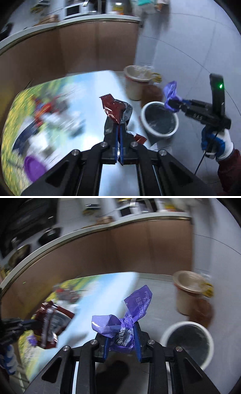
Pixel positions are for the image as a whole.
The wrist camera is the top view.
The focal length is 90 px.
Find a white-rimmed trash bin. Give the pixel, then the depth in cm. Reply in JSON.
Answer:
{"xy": [159, 119], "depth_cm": 63.6}

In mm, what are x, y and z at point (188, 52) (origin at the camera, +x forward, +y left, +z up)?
(385, -426, 299)

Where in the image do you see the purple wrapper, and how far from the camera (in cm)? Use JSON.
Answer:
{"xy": [171, 92], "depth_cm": 19.7}

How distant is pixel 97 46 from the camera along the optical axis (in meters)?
0.884

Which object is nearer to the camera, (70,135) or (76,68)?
(70,135)

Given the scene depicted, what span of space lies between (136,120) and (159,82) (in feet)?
1.721

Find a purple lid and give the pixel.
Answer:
(34, 168)

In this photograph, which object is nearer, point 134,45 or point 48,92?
point 48,92

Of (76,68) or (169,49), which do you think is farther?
(76,68)

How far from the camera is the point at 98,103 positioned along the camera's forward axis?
28.1cm

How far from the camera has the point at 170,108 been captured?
0.628 feet

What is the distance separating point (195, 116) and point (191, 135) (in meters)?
0.458

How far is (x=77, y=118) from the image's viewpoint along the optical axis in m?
0.239

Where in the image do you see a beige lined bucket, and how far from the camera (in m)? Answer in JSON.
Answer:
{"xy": [137, 83], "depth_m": 0.751}

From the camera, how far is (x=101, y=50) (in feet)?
3.055

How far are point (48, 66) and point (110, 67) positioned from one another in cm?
73.2

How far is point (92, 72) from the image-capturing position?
400mm

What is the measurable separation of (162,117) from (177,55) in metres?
0.469

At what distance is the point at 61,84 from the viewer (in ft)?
1.106

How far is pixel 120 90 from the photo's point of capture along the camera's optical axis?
330 mm

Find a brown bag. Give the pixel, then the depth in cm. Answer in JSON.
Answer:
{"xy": [151, 94], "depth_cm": 70.3}

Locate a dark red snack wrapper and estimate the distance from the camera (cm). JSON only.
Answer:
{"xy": [115, 109], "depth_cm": 12.7}

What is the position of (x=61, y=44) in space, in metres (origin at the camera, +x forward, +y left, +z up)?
(0.762, 0.677, 0.671)
